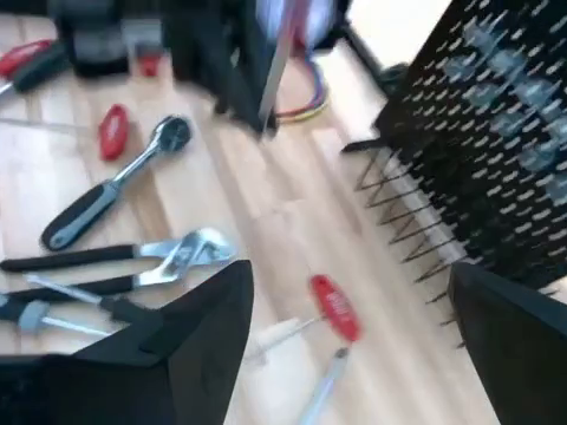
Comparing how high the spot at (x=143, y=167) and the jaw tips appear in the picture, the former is higher.
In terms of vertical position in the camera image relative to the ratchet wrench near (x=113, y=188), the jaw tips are further down.
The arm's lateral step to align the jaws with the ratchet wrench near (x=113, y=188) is 20.8 centimeters left.
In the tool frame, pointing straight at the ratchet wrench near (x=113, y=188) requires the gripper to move down.
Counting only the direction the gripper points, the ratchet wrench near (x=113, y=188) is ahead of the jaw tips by 25.1 centimeters.
